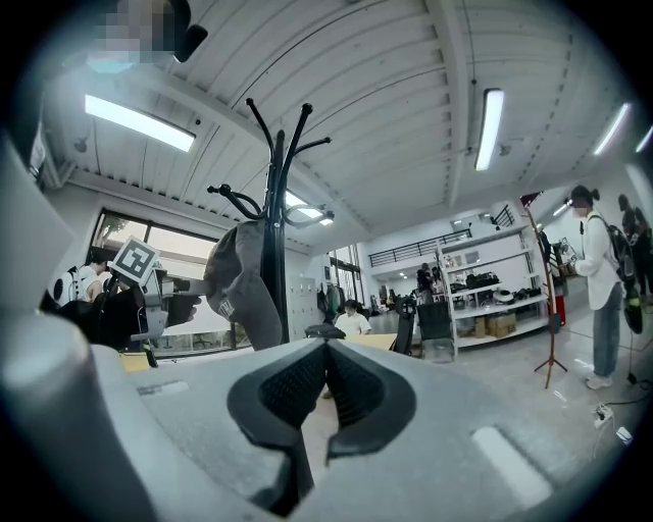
What's the depth of the cap seen at [240, 281] in this frame? Use m. Answer in JSON. Answer: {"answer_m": 0.24}
Work out how far the spot at [207, 236] is from the camera's viewpoint. Use m. Answer in JSON. Answer: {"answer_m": 2.49}
The spot at [445, 246] is less than 1 m from camera, true? Answer in JSON. Answer: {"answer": false}
What's the z-distance of the spot at [430, 253] from the camera? Use m. Answer in JSON. Answer: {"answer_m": 4.86}
Please report the distance between the lens and the spot at [258, 176]. Use m. Answer in JSON. Answer: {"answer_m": 1.81}
the depth at the spot at [303, 307]? Use m. Answer in JSON. Answer: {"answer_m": 3.37}
